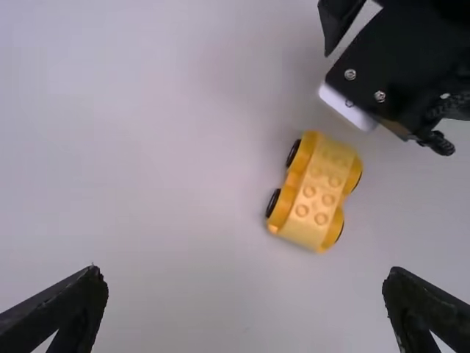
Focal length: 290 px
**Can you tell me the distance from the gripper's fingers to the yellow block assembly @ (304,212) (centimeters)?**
13.5

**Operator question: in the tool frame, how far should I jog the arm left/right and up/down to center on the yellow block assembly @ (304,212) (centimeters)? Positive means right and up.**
(4.8, -4.8)

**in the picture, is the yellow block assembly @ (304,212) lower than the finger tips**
no

